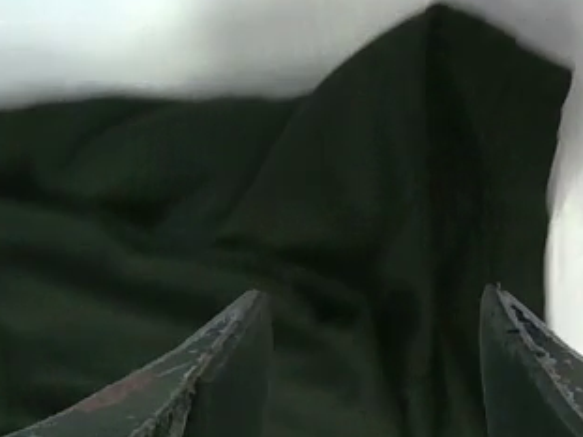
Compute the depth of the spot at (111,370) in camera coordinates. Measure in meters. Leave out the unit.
0.282
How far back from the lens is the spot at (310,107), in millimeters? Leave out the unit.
191
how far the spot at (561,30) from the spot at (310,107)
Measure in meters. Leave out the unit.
0.066
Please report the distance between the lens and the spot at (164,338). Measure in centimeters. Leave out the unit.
24.7
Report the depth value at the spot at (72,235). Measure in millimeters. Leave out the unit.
250
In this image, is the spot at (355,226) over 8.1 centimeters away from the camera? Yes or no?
yes
